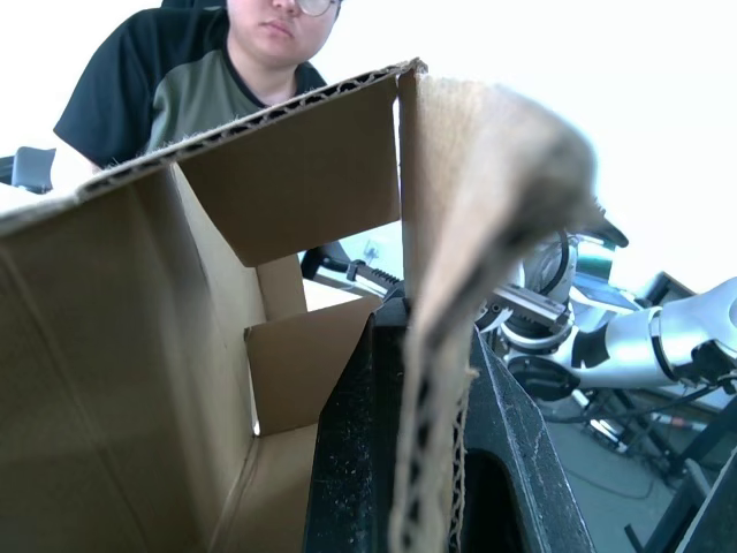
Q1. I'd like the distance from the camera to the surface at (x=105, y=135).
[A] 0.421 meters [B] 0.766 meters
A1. [B] 0.766 meters

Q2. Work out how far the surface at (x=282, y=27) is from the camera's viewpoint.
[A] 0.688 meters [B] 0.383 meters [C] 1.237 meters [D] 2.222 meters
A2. [A] 0.688 meters

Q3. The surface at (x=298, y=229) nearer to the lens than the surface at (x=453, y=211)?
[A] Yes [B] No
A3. [B] No

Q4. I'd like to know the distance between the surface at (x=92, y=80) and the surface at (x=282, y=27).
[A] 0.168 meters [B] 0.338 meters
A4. [B] 0.338 meters

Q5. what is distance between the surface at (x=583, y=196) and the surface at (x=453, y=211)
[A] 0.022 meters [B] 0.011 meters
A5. [A] 0.022 meters

